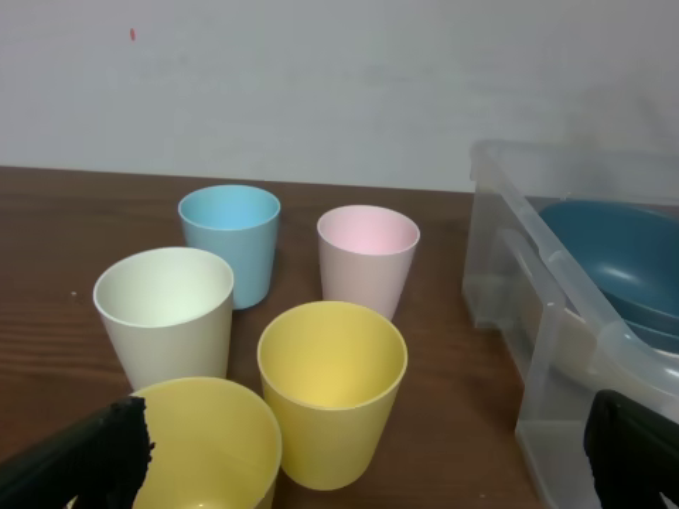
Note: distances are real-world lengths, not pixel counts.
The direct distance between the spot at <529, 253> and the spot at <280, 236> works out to 0.287m.
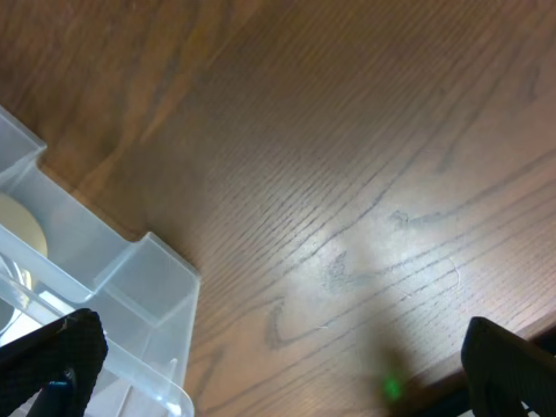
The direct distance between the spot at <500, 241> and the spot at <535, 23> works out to 0.166m.
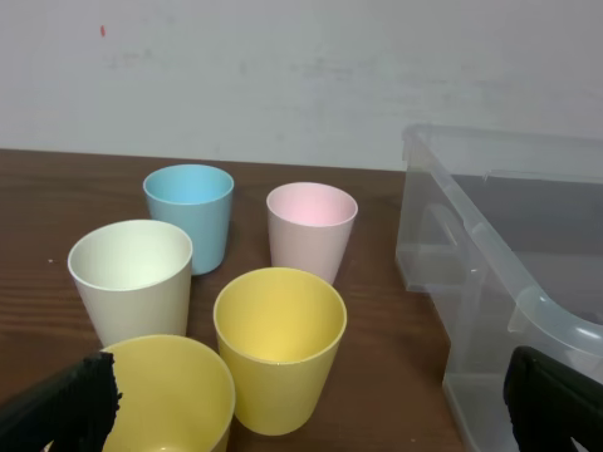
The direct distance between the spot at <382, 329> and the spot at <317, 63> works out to 0.361m.
